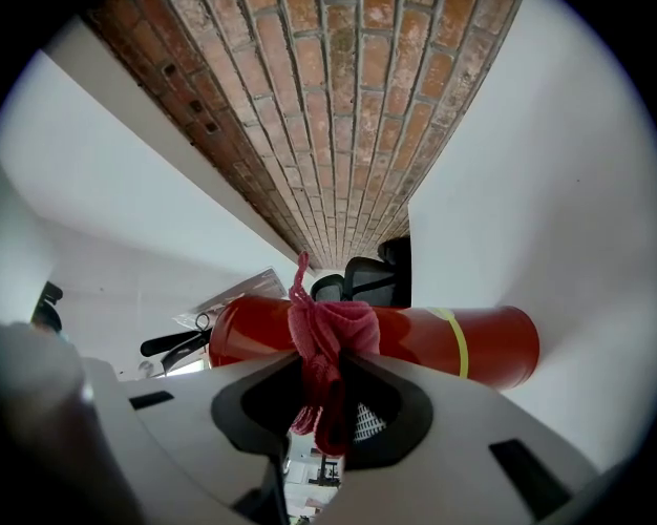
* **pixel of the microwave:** can't see any microwave
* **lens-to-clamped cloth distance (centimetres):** 9.9
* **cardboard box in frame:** no
